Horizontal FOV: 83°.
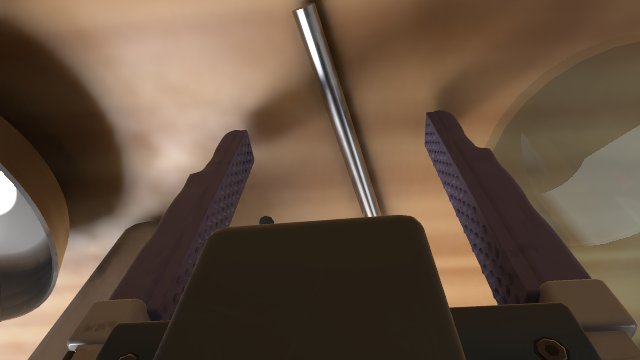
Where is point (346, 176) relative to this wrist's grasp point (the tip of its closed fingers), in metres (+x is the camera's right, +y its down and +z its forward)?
(0.007, 0.018, 0.025)

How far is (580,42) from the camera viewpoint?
15.2 centimetres

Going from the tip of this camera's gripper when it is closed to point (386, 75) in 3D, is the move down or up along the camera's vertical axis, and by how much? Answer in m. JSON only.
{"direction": "up", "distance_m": 0.027}

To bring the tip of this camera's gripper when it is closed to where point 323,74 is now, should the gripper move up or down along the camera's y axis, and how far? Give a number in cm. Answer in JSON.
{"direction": "up", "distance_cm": 2.5}

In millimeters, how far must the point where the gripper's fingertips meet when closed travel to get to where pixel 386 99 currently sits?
30

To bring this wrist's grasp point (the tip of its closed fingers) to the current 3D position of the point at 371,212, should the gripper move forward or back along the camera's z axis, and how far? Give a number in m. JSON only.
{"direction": "forward", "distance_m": 0.024}

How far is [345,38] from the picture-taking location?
15.4 cm

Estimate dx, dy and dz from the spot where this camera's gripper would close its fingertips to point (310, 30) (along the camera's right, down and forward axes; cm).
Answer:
(-1.1, -4.0, -2.4)

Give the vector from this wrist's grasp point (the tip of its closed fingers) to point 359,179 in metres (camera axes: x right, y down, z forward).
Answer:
(0.012, 0.020, 0.014)

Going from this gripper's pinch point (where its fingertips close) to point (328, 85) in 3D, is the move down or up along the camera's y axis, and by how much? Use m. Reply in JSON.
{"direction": "up", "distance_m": 0.021}

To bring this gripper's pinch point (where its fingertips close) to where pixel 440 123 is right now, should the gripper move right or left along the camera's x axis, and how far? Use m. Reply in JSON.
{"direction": "right", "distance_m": 0.042}

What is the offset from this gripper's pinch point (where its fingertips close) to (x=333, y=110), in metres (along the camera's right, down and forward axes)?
(-0.001, -0.011, -0.005)

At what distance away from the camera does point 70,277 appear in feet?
0.799

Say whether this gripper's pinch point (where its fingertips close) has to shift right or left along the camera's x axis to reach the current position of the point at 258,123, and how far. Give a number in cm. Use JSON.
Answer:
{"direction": "left", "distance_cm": 3.8}

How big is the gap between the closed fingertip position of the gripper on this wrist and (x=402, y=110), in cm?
3.4

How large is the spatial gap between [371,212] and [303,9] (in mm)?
104

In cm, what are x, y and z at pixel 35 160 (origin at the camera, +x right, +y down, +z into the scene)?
(-12.9, -0.9, 16.3)

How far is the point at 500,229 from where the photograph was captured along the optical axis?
0.299 ft
